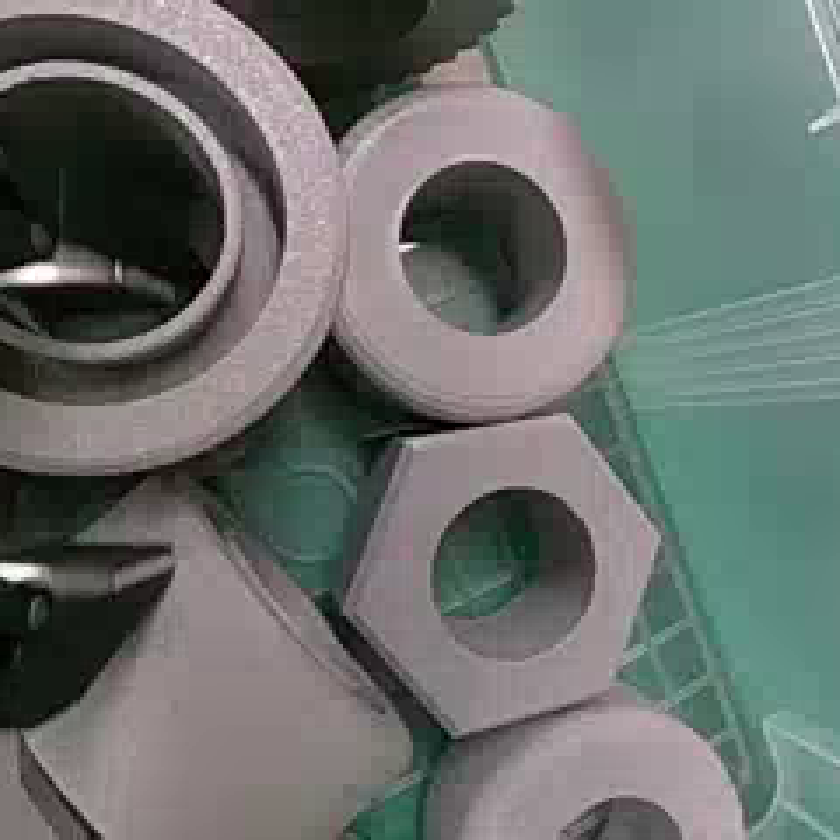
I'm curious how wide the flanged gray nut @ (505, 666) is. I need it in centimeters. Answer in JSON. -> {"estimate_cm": 8.6}
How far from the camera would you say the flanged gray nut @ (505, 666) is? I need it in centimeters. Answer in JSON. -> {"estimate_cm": 21.8}
